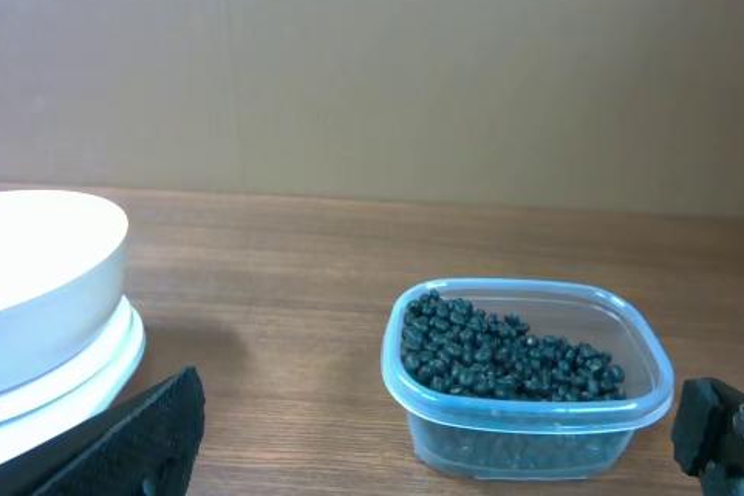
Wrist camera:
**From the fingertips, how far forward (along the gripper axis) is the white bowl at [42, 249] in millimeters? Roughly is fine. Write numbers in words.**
Two hundred forty-two millimetres

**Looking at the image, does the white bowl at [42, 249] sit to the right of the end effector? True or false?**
False

